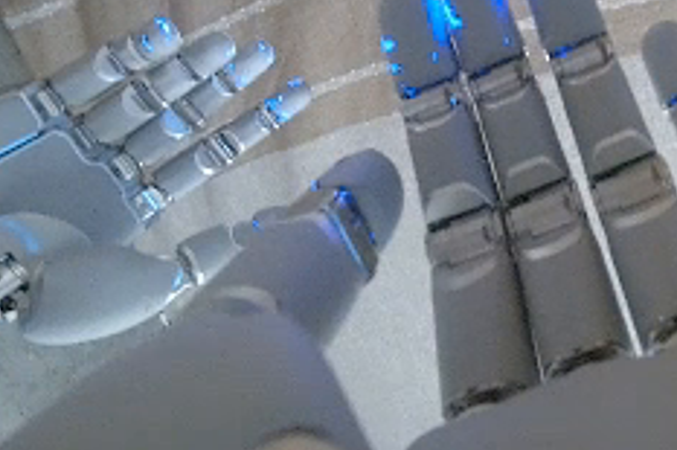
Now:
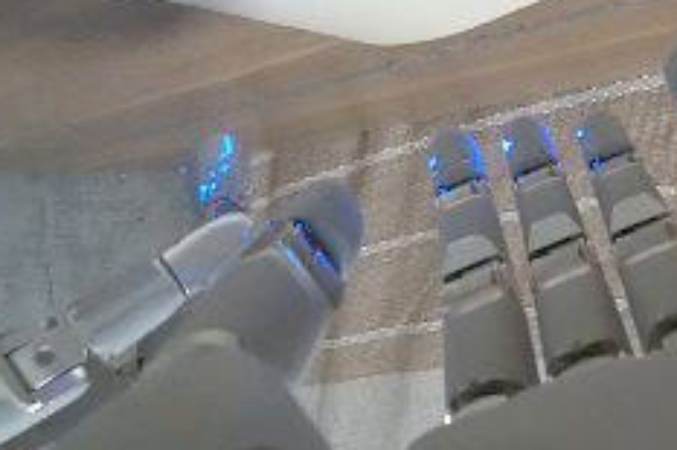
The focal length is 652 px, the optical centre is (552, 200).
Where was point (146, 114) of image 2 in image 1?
out of view
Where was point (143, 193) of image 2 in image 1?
out of view
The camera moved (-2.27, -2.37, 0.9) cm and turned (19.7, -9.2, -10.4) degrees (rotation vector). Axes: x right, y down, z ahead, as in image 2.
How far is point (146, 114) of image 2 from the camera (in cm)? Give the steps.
Match in image 1: out of view, so can't triangulate
Estimated depth: about 55.4 cm
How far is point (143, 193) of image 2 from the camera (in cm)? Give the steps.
Match in image 1: out of view, so can't triangulate
Estimated depth: about 95.9 cm
